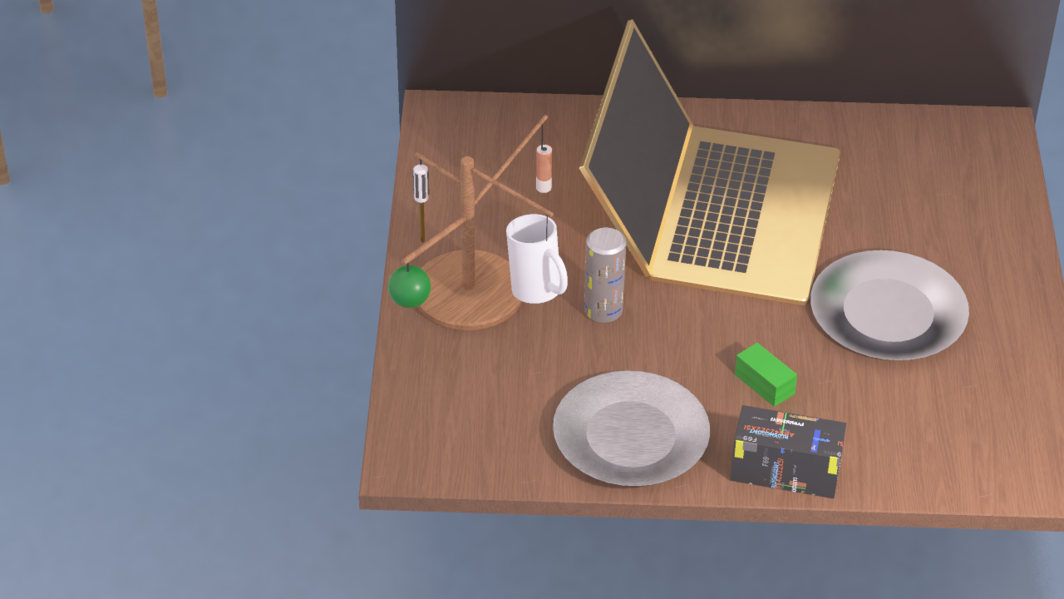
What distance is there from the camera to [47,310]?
14.065ft

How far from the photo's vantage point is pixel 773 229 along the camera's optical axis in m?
3.359

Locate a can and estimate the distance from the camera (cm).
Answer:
[604, 274], 316.9 cm

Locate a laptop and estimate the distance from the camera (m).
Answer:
[705,190], 3.416 m

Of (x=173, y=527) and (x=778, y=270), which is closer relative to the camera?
(x=778, y=270)

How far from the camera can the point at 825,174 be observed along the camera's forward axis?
3.445m

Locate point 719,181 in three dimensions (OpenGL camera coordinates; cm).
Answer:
(27.0, 17.0, -342.9)

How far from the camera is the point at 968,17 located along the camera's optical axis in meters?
3.465

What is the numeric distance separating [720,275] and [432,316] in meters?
0.404

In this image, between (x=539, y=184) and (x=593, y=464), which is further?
(x=539, y=184)

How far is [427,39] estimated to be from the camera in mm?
3528

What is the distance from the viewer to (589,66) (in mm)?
3553

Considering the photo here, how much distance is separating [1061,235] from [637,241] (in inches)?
57.42

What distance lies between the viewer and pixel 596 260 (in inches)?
124.26

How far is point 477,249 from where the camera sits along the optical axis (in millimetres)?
3341

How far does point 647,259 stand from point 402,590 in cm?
84.0

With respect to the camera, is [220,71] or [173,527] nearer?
[173,527]

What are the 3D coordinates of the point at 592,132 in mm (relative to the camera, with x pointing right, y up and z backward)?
(82, 227, -3234)

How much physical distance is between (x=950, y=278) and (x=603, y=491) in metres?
0.619
